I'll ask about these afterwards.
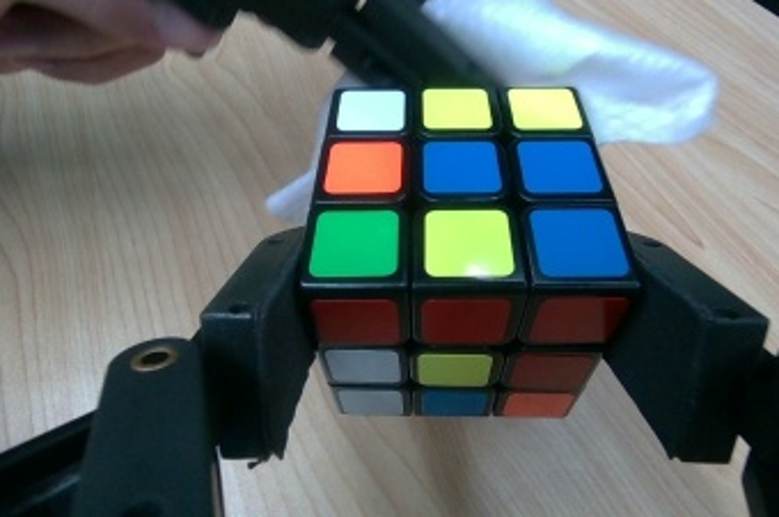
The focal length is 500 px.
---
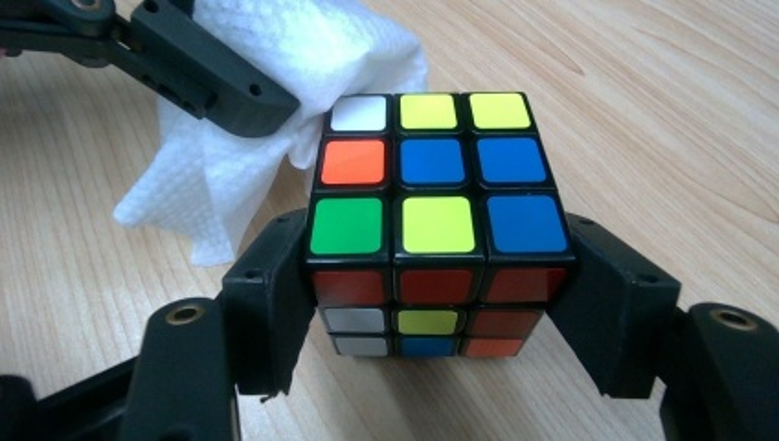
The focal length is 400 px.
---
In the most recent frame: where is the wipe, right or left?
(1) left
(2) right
(1)
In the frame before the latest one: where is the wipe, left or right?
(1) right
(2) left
(1)
